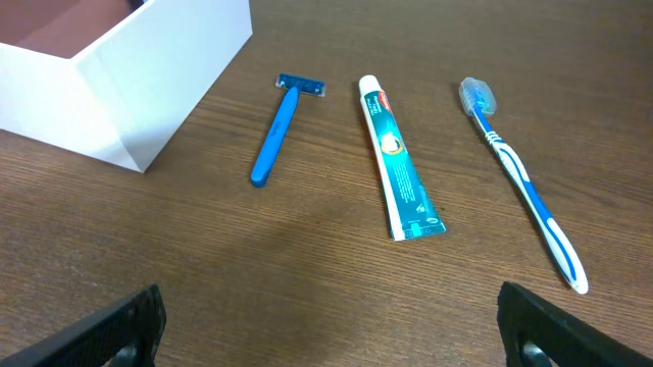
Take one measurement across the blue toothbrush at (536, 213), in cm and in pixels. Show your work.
Physical span: about 18.8 cm
Edges: (466, 79), (579, 293)
Apparent span = sqrt((579 - 466)^2 + (293 - 79)^2) = 242 px
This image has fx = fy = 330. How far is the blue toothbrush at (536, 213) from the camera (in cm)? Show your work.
Depth = focal length * physical span / apparent span = 330 * 18.8 / 242 = 25.6 cm
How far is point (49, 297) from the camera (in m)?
0.18
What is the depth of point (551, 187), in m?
0.25
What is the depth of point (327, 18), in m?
0.37
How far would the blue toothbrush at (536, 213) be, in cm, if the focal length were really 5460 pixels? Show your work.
Depth = focal length * physical span / apparent span = 5460 * 18.8 / 242 = 424.2 cm
